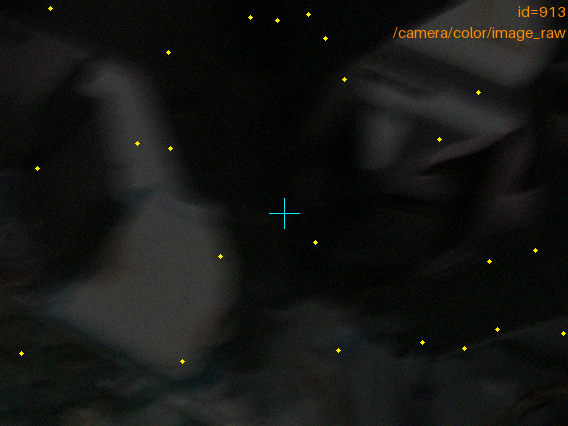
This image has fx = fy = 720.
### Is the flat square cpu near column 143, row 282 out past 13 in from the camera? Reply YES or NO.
NO.

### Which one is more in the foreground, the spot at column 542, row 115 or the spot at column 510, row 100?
The spot at column 542, row 115.

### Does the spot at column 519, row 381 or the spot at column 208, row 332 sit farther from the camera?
The spot at column 519, row 381.

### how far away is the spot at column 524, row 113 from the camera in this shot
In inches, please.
2.8 in.

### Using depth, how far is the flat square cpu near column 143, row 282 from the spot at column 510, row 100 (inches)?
6.3 in.

